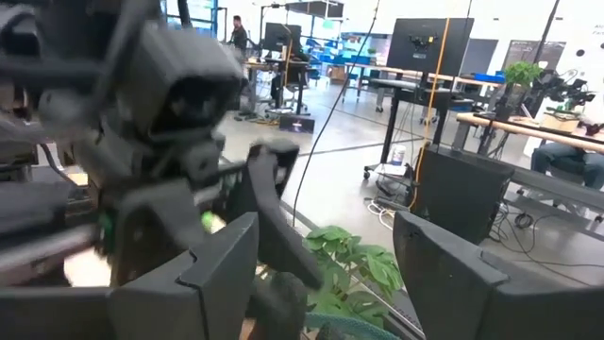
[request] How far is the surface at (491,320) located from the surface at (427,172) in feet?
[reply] 7.5
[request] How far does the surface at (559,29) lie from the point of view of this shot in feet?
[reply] 12.3
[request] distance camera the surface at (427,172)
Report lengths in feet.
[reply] 7.1
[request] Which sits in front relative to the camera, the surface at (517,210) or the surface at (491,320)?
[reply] surface at (491,320)
